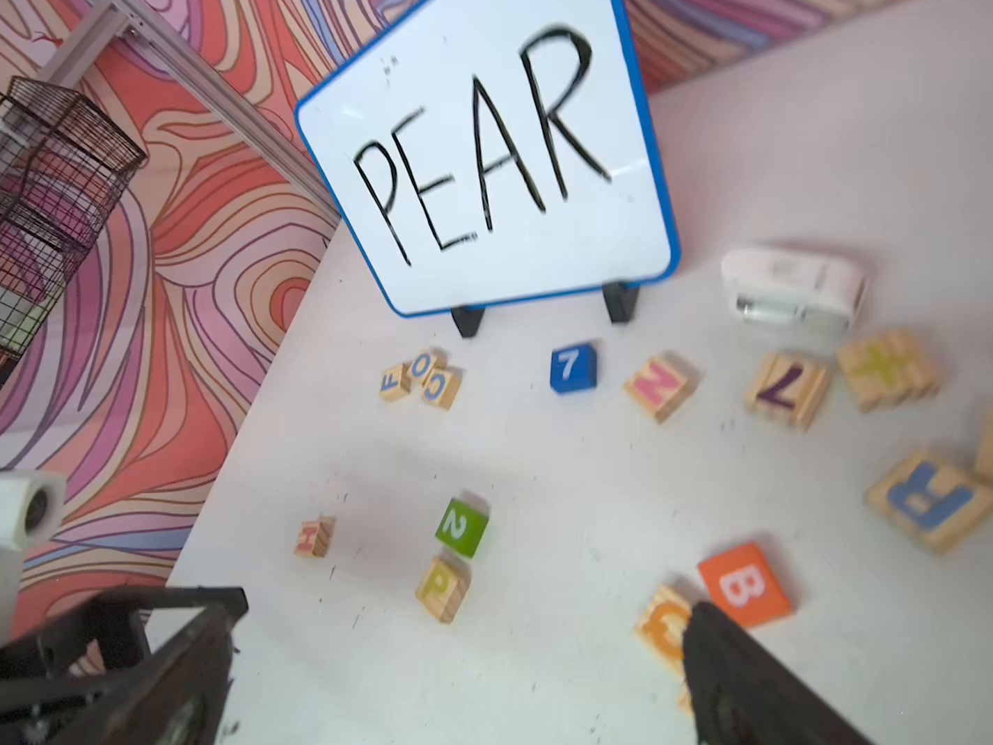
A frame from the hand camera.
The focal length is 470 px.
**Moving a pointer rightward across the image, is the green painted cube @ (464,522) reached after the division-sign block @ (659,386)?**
no

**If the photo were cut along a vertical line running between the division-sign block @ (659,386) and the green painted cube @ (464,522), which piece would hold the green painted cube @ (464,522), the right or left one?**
left

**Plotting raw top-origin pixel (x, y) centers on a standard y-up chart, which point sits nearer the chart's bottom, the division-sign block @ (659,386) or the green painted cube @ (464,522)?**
the division-sign block

